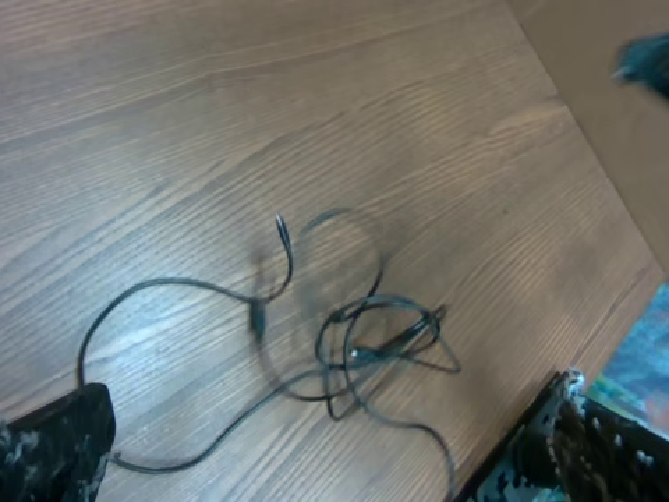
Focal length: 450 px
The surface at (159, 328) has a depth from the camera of 17.5 inches.
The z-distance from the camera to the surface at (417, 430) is 21.4 inches.
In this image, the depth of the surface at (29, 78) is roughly 17.7 inches.
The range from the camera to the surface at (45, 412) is 3.0 inches.
